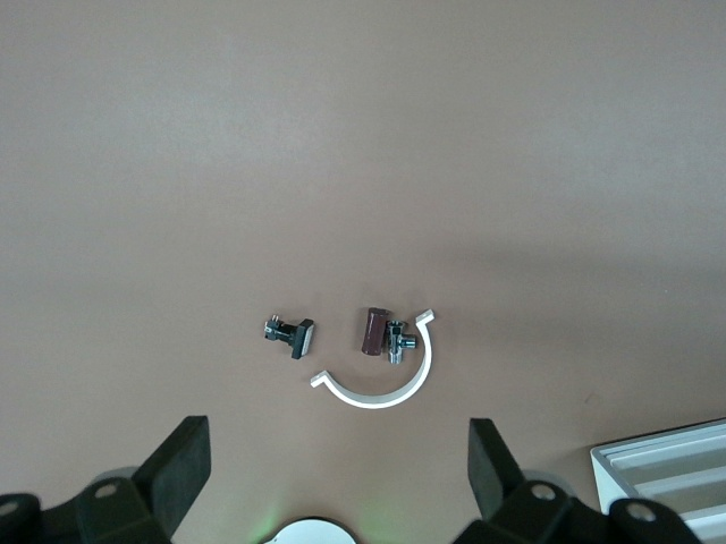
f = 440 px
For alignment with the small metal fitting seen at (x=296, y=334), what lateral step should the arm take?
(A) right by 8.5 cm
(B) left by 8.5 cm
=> (B) left by 8.5 cm
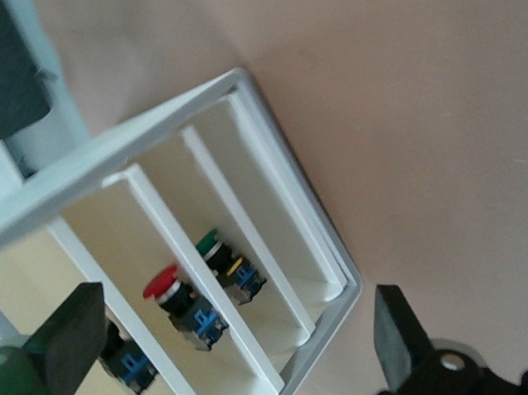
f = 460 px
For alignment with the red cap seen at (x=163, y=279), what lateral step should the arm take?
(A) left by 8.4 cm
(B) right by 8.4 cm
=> (A) left by 8.4 cm
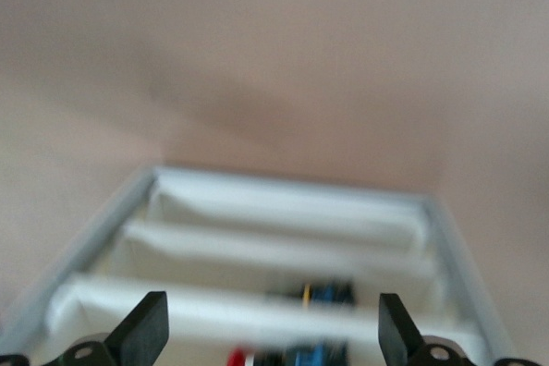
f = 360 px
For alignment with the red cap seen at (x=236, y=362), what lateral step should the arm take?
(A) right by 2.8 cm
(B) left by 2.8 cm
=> (B) left by 2.8 cm
